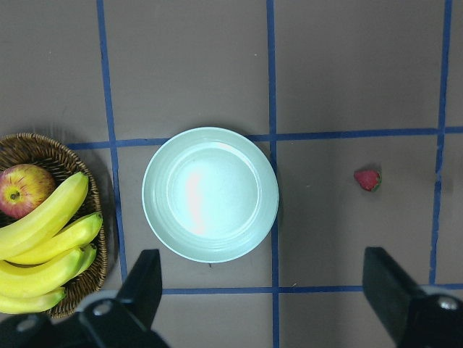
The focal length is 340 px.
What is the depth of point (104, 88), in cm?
49.3
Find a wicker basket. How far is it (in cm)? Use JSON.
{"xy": [23, 148], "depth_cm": 48.9}
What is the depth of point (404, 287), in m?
0.111
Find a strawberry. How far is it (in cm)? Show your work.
Pixel: (369, 177)
Endpoints: (356, 180), (380, 180)
Span in pixels = 380 − 356 = 24 px
True span ≈ 3.3 cm
Depth = focal length × true span ÷ span in pixels = 340 × 3.3 ÷ 24 = 46.8 cm
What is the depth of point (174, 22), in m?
0.476
